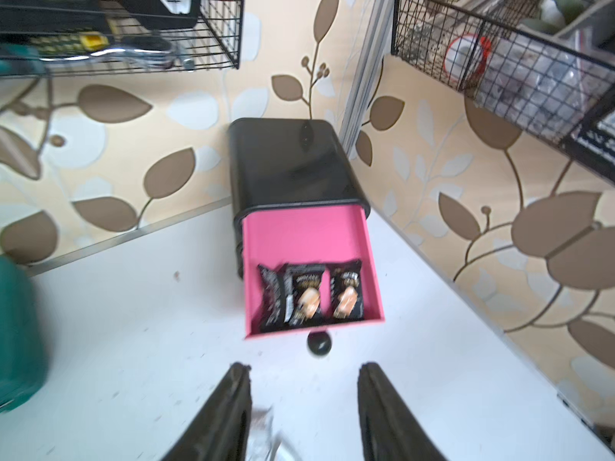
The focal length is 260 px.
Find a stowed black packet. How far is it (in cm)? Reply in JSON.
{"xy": [346, 296], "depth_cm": 33.3}
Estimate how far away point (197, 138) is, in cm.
45.7
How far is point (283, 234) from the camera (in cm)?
35.5
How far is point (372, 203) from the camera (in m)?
0.69
